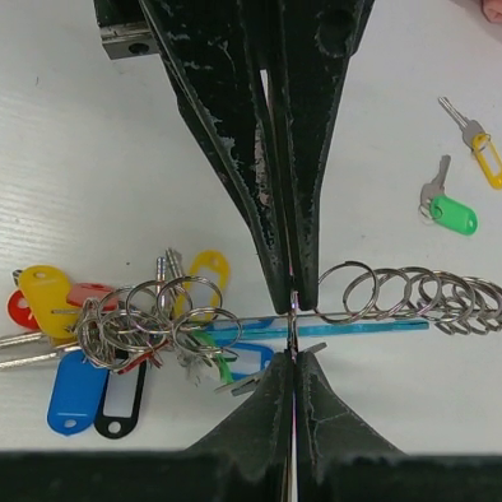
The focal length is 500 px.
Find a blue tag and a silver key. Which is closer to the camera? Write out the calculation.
Blue tag: at (79, 385), depth: about 24.1 cm
Silver key: at (470, 128), depth: about 40.1 cm
Compare the depths: 24.1 < 40.1
Closer to the camera: blue tag
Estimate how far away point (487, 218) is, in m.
0.399
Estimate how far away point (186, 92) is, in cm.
10.6
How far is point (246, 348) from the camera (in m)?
0.293
